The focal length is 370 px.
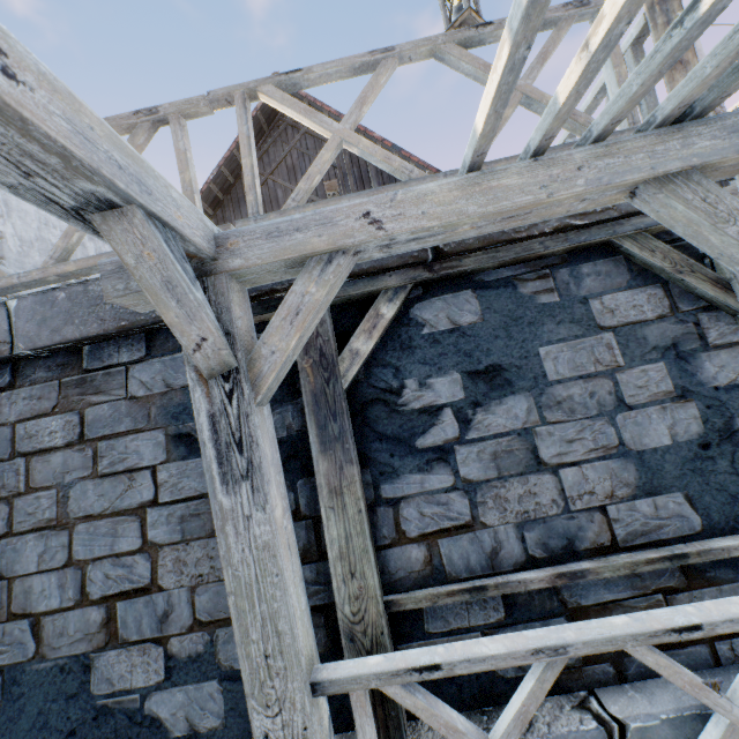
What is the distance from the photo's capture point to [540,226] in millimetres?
2342

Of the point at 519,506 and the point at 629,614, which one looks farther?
the point at 519,506

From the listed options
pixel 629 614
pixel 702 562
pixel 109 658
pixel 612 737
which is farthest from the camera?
pixel 109 658

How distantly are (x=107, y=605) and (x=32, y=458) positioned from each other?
3.67 feet

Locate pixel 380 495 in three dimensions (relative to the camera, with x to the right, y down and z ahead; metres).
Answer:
(0.07, 0.78, 2.27)

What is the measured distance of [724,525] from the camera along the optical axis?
2072mm

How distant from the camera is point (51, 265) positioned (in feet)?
8.51

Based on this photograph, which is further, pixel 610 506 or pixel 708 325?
pixel 708 325

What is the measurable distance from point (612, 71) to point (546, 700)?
382cm

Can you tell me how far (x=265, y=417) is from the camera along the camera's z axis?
1773mm

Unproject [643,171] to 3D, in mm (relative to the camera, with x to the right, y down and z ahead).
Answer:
(1187, -857, 1600)

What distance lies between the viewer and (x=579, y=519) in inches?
84.5

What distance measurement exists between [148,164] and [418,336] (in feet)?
5.56

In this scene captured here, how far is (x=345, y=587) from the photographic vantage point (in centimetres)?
206

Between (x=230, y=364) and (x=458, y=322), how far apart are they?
1503 mm

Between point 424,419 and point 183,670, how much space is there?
204 cm

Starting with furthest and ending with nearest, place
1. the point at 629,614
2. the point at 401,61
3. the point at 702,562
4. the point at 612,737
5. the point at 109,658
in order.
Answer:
the point at 401,61 → the point at 109,658 → the point at 702,562 → the point at 612,737 → the point at 629,614

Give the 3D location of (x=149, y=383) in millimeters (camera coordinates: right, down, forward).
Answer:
(-1530, 100, 2570)

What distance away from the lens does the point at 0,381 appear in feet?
8.79

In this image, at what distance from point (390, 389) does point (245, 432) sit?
41.5 inches

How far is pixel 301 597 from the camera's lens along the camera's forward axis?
1747 millimetres

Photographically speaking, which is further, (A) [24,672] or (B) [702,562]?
(A) [24,672]

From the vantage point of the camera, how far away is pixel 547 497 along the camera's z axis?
2186 millimetres
